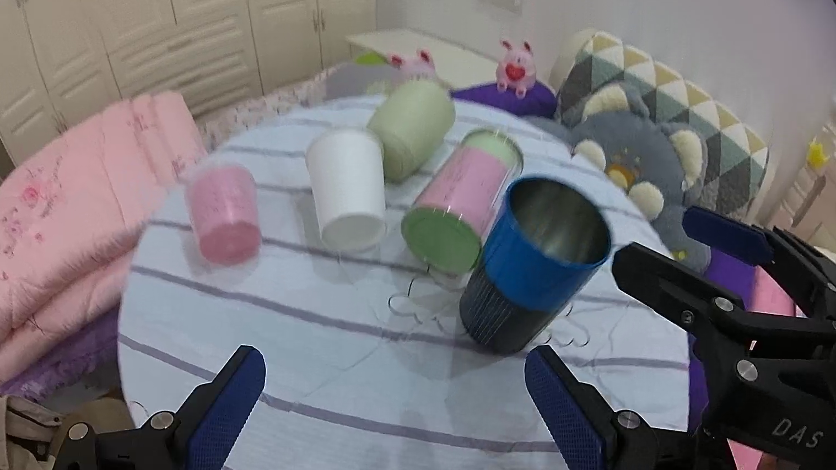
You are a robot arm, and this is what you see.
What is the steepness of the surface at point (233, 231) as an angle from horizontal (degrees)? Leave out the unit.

84

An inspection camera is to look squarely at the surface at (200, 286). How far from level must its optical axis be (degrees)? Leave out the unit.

90

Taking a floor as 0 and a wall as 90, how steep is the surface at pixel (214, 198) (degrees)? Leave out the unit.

16

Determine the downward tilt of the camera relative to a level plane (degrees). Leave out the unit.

46

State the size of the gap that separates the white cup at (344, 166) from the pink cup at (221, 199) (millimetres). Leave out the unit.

47

